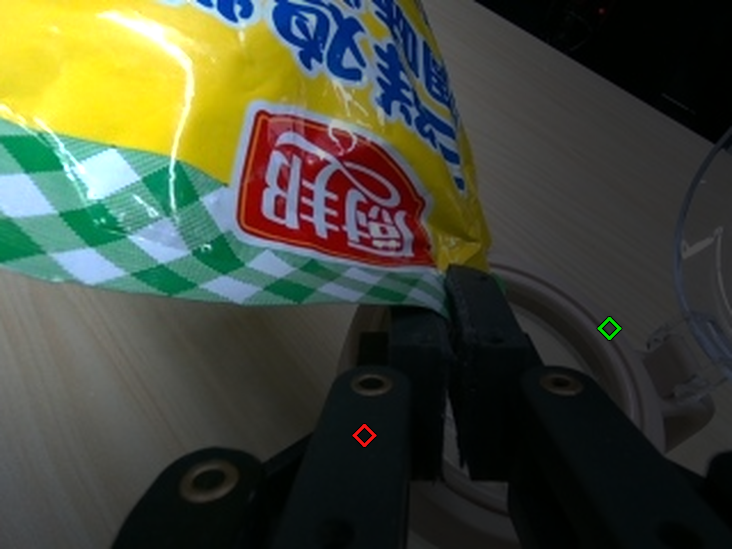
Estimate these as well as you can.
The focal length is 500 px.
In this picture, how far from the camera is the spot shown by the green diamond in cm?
13.2
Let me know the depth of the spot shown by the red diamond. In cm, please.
6.1
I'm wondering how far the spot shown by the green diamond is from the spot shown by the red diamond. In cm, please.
9.8
